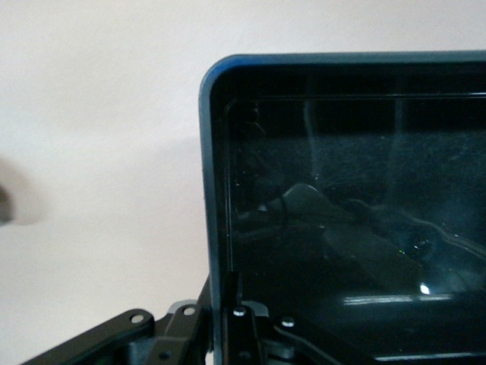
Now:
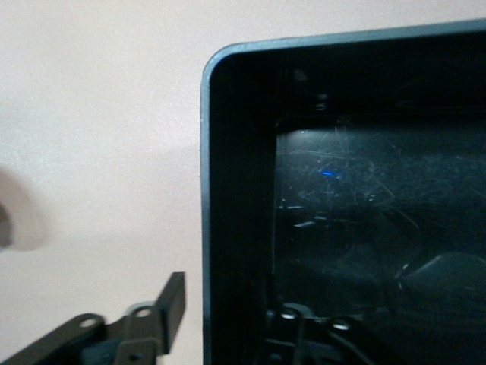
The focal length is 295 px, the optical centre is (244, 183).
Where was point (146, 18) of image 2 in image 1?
[129, 44]
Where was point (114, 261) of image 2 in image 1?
[102, 233]
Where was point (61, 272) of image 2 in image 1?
[56, 242]
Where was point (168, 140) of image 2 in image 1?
[146, 142]
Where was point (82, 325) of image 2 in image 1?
on the gripper
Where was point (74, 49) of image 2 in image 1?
[67, 62]
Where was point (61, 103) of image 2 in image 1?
[55, 105]
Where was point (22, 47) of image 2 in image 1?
[19, 55]
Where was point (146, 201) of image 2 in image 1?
[128, 188]
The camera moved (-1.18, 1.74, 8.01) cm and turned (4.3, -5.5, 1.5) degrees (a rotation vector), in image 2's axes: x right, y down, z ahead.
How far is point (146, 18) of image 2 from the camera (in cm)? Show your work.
Same point in image 1: (129, 44)
Lens distortion: small
With the camera's turn undone = (129, 44) rotated by (-4.3, 5.5, -1.5) degrees = (160, 77)
Disparity in y = 77 - 18 = 59 px
Pixels from centre = 77 - 183 = -106 px
Depth = (focal length * move down - pixels from centre * move ahead) / disparity = (295 * 1.74 - (-106) * 8.01) / 59 = (513.3 - (-849.06)) / 59 = 1362.36 / 59 = 23.1 cm
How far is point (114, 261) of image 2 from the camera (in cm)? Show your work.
Same point in image 1: (102, 233)
Lens distortion: small
With the camera's turn undone = (102, 233) rotated by (-4.3, 5.5, -1.5) degrees = (135, 257)
Disparity in x = 135 - 114 = 21 px
Pixels from centre = 135 - 244 = -109 px
Depth = (focal length * move right - pixels from centre * move ahead) / disparity = (295 * (-1.18) - (-109) * 8.01) / 21 = (-348.1 - (-873.09)) / 21 = 524.99 / 21 = 25.0 cm
